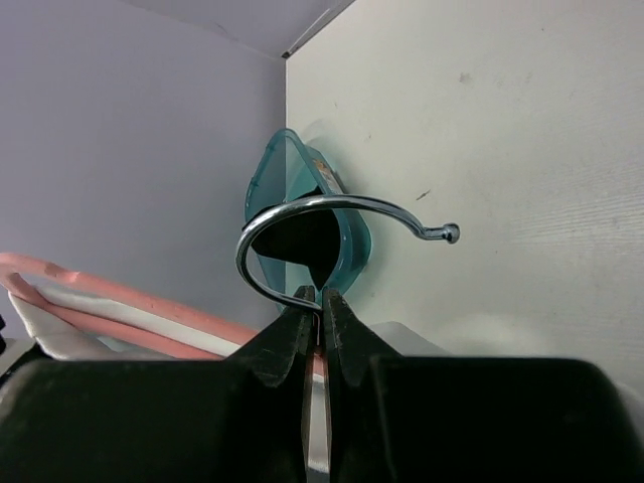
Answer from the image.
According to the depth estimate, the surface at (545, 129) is 0.45 m from the camera.
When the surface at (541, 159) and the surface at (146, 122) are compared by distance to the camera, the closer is the surface at (541, 159).
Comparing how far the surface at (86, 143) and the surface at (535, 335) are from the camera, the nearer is the surface at (535, 335).
